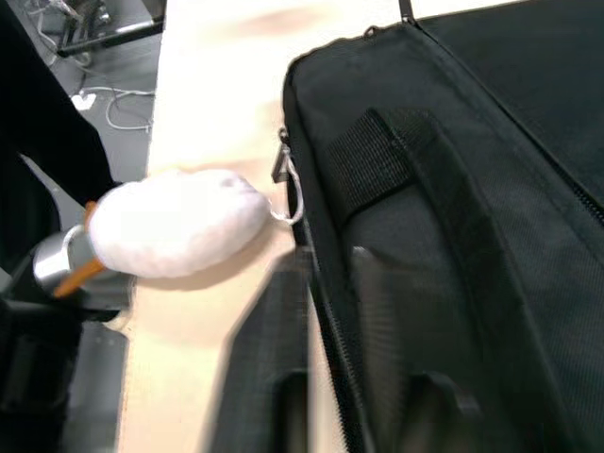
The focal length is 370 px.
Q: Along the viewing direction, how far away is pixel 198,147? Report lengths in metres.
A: Roughly 0.244 m
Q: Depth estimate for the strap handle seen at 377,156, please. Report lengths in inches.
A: Roughly 5.9 in
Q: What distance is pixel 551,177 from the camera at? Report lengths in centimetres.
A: Roughly 13.5 cm
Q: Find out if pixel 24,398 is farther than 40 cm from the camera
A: No
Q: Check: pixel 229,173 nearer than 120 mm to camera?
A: No
